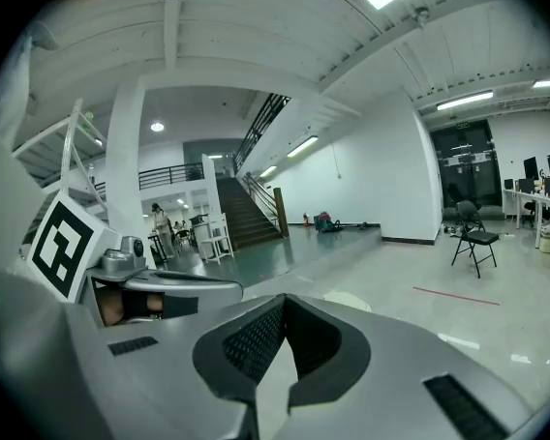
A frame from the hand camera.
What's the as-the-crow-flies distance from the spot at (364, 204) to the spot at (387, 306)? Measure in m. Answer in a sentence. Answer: The estimated distance from the spot at (387, 306) to the spot at (364, 204) is 2.29 m.
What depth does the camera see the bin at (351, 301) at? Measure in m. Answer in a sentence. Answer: The bin at (351, 301) lies at roughly 0.71 m from the camera.
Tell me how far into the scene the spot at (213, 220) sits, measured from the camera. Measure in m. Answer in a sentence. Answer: The depth of the spot at (213, 220) is 2.33 m.
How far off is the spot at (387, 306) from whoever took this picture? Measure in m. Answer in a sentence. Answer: The spot at (387, 306) appears at a camera distance of 0.94 m.
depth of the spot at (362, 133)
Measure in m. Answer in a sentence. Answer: The camera is separated from the spot at (362, 133) by 2.43 m.
